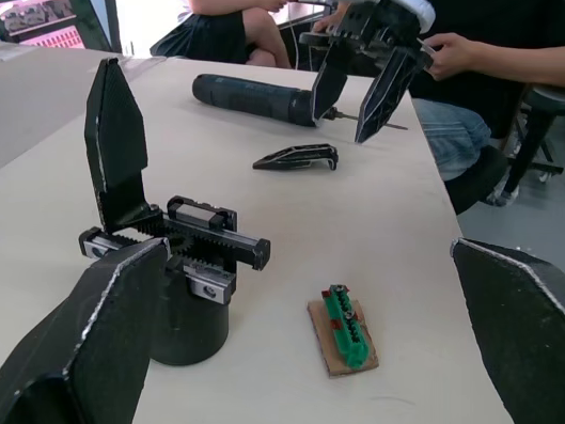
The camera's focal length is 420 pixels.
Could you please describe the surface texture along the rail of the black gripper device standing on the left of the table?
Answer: It has a row of small, evenly spaced teeth.
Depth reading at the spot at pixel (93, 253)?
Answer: Approximately 0.194 metres.
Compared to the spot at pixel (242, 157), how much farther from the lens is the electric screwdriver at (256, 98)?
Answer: Approximately 0.083 metres.
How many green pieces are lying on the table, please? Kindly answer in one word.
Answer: One
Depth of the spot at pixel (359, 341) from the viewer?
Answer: Approximately 0.211 metres.
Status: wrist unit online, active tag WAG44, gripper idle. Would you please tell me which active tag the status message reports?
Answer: The active tag is WAG44.
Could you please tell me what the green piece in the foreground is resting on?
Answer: A small brown piece
